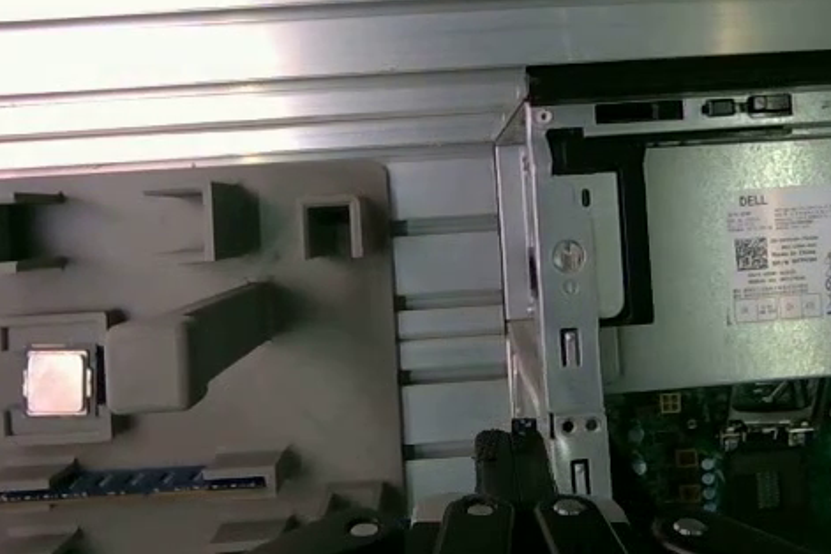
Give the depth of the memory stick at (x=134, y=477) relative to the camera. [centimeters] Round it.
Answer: Looks like 35 centimeters.
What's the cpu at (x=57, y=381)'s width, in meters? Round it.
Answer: Best guess: 0.03 meters.
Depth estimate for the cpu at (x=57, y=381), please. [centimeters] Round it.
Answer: The cpu at (x=57, y=381) sits about 35 centimeters away.
